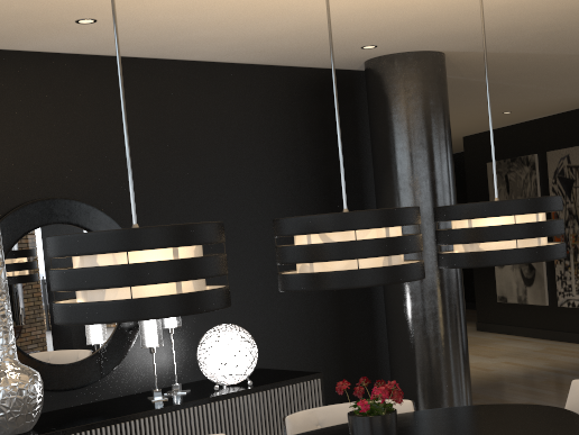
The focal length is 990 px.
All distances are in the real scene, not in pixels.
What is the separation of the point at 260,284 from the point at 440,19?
202cm

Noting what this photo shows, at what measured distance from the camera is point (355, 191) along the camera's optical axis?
279 inches

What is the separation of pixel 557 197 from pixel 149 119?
9.08 ft

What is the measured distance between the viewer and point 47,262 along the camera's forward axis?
5.44 m

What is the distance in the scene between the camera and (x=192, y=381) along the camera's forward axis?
603cm

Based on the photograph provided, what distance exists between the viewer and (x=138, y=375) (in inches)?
228

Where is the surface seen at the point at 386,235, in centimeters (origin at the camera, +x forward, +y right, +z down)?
(347, 34, 6)

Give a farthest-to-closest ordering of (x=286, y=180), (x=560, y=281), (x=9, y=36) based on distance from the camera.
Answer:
(x=560, y=281) > (x=286, y=180) > (x=9, y=36)

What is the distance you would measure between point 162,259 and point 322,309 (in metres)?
4.02

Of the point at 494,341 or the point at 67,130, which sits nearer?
the point at 67,130

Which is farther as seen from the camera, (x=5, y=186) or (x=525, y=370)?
(x=525, y=370)

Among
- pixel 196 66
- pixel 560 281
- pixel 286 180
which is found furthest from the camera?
pixel 560 281

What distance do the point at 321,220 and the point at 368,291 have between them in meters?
3.79

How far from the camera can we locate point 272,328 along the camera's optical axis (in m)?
6.48

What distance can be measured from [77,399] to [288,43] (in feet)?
7.89

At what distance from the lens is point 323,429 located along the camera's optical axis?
4.20 m

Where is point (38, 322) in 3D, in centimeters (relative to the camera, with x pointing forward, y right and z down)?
(537, -136, 57)

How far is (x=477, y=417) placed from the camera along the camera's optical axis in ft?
13.7

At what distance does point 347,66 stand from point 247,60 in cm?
91

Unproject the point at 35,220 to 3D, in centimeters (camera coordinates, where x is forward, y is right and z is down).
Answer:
(540, -138, 2)

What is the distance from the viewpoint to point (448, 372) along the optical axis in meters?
6.60

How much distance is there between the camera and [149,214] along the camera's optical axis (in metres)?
5.92

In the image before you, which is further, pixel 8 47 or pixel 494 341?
pixel 494 341
